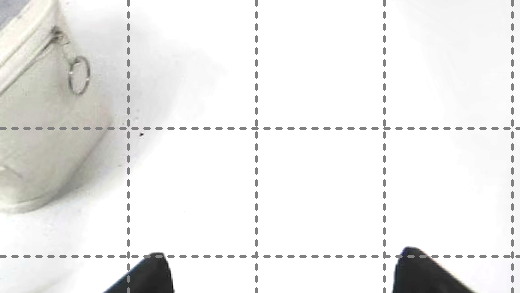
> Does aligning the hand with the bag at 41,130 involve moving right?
no
